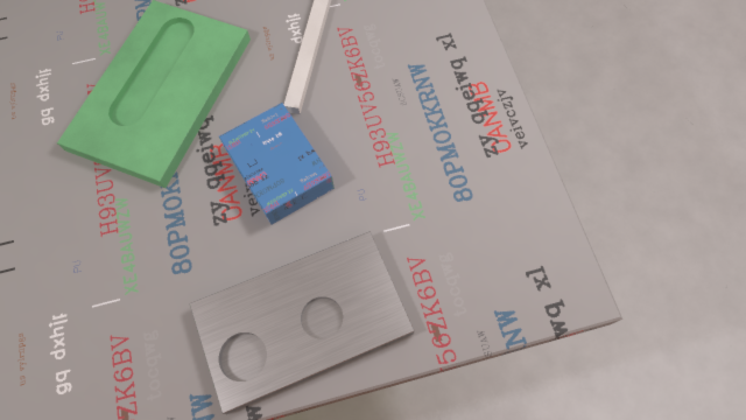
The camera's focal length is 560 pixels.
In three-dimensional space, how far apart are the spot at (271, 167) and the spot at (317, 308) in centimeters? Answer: 12.9 cm
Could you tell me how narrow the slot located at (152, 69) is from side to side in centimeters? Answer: 3.4 cm
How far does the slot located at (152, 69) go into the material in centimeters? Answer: 0.8 cm
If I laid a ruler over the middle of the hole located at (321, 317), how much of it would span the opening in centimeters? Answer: 3.4 cm
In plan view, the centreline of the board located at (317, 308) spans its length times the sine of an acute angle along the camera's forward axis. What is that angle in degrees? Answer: 23°
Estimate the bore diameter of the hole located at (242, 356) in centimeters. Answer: 3.8 cm
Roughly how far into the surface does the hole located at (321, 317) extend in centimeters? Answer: 0.6 cm
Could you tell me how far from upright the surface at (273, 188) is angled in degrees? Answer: 90°
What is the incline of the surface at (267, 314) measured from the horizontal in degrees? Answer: 0°
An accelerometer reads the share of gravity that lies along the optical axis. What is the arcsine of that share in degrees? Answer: 68°
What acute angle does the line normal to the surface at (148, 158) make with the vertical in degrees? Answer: 0°
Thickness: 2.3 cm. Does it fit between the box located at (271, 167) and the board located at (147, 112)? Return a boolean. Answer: True
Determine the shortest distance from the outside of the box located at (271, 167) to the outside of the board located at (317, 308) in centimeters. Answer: 4.4 cm
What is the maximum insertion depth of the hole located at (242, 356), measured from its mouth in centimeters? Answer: 0.9 cm
